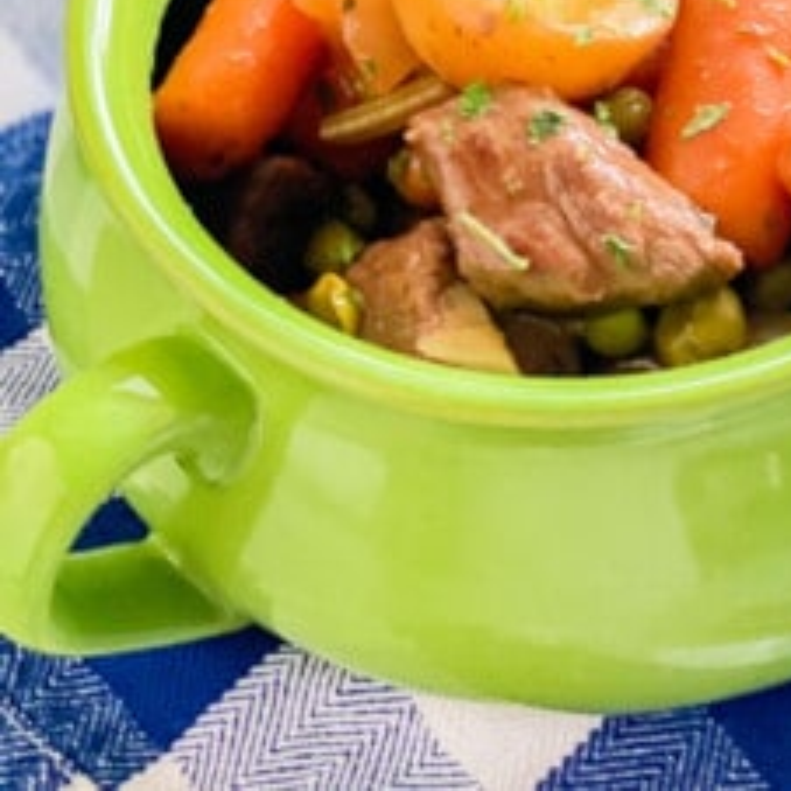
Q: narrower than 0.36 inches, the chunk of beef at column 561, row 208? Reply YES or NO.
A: NO
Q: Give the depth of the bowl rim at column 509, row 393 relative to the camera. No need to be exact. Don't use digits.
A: Sixteen inches
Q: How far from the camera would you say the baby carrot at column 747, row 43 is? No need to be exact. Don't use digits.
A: Eighteen inches
